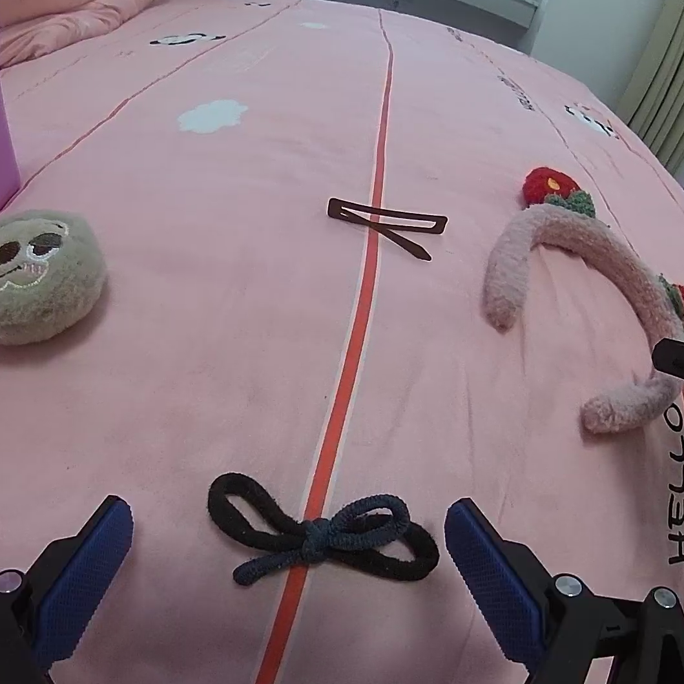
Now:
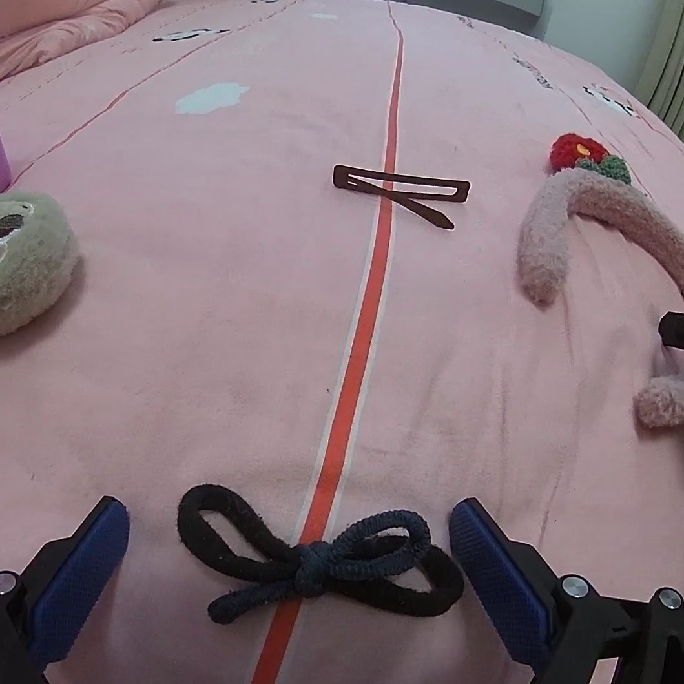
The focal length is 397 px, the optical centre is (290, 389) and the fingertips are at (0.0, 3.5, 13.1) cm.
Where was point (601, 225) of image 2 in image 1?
[564, 253]
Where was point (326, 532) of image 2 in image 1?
[324, 511]
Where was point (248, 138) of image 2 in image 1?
[249, 162]
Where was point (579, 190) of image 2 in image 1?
[545, 224]
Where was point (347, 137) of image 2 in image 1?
[337, 164]
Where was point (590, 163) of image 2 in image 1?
[558, 198]
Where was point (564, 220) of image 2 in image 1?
[526, 255]
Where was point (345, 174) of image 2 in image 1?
[338, 207]
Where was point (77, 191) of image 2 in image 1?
[90, 206]
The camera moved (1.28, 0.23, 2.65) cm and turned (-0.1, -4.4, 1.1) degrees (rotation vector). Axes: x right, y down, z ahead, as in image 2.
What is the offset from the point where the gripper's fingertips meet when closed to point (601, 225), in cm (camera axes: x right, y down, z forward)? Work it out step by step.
Match in image 1: (564, 253)
Lens distortion: too large to triangulate
Depth ≈ 17.1 cm
Right of the camera ≈ 19.0 cm
Down from the camera ≈ -10.1 cm
From the fingertips = (right, down, depth) − fingertips = (19.0, -10.1, 17.1) − (0.0, 3.5, 13.1) = (19.0, -13.6, 4.0) cm
Between the fingers? no
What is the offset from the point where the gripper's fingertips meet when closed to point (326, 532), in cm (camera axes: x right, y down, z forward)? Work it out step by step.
Match in image 1: (324, 511)
Lens distortion: small
Without the rotation = (324, 511) rotated by (0.1, 4.4, -1.1) degrees = (357, 510)
Disparity in x = 357 − 326 = 31 px
Pixels from centre = 357 − 290 = 67 px
Depth = (focal length × move right − pixels from centre × move ahead) / disparity = (397 × 1.28 − 67 × 2.65) / 31 = (508.16 − 177.55) / 31 = 330.61 / 31 = 10.7 cm
Right of the camera ≈ 1.0 cm
Down from the camera ≈ 4.0 cm
From the fingertips = (right, down, depth) − fingertips = (1.0, 4.0, 10.7) − (0.0, 3.5, 13.1) = (1.0, 0.5, -2.4) cm
Between the fingers? maybe
